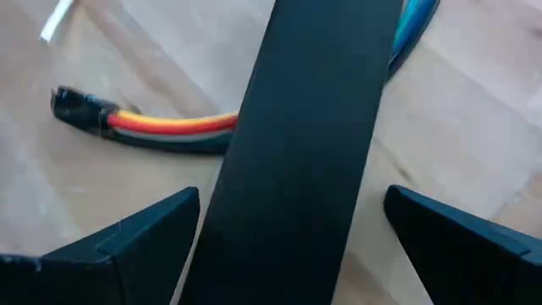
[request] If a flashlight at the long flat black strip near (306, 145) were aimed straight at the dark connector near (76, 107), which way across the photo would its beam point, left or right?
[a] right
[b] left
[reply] b
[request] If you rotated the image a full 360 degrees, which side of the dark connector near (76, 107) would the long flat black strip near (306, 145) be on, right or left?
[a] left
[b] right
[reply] b
